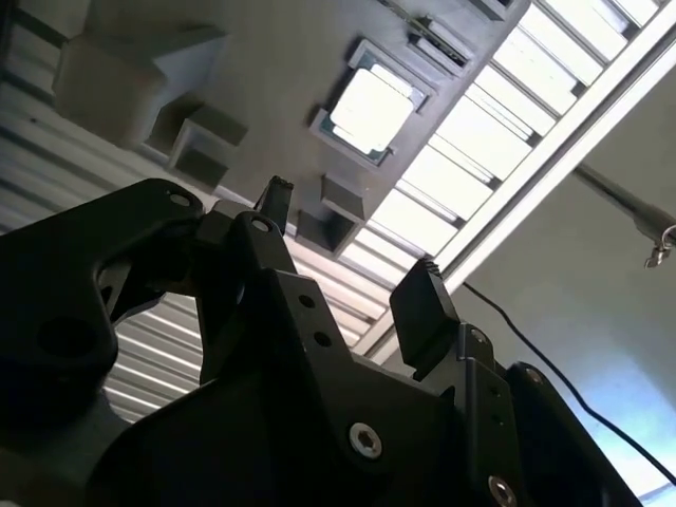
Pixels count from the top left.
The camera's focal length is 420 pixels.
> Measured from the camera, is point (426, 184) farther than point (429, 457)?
Yep.
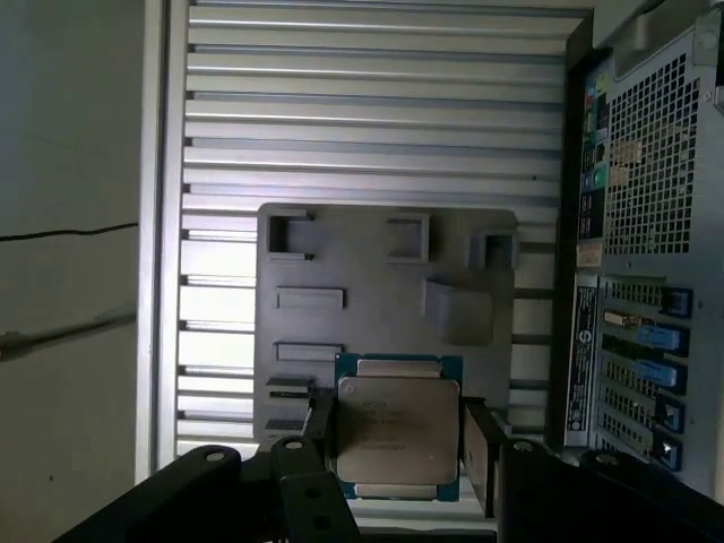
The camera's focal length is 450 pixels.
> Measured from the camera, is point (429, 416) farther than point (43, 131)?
Nope.
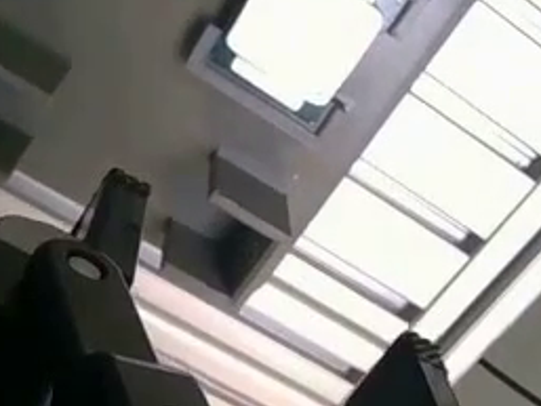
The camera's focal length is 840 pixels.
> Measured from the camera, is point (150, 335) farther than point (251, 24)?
Yep.
